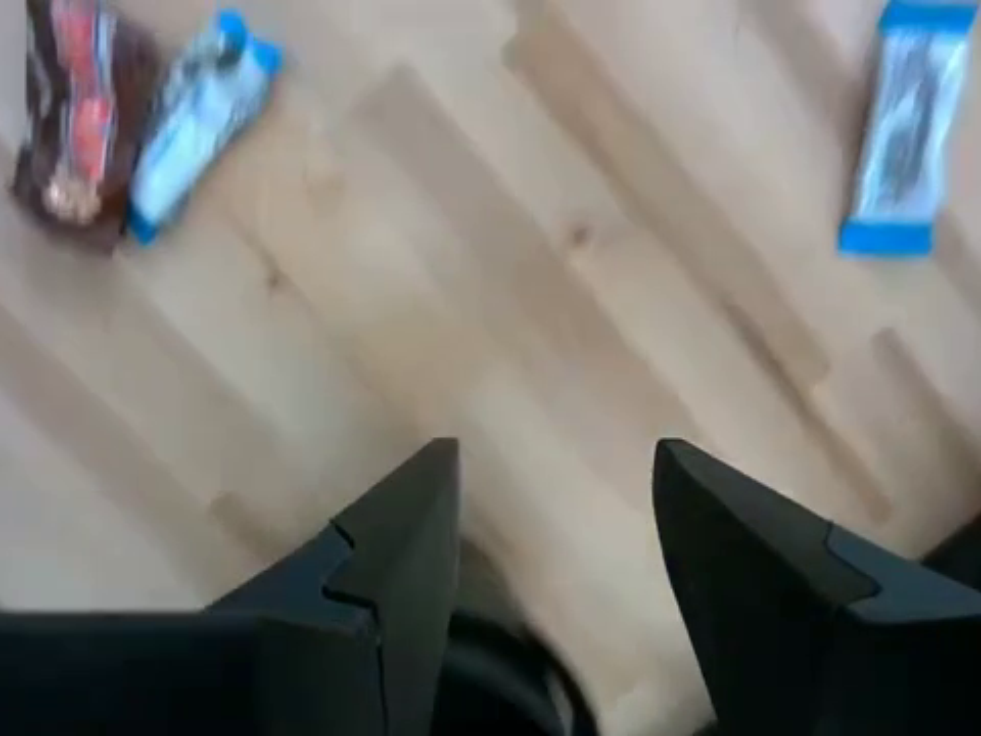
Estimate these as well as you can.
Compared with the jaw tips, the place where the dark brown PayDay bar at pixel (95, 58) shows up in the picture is higher.
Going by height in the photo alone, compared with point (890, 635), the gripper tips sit higher.
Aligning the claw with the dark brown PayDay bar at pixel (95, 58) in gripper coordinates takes 15 cm to the left and 7 cm up.
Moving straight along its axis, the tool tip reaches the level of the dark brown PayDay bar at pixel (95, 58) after 14 cm.
